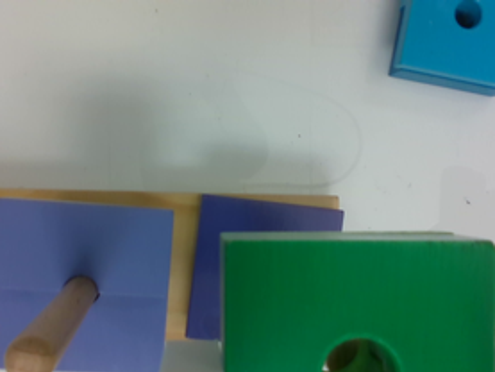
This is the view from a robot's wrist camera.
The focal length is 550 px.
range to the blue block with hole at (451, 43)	31.4cm
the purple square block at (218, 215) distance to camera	29.9cm
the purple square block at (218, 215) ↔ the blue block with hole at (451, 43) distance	16.5cm
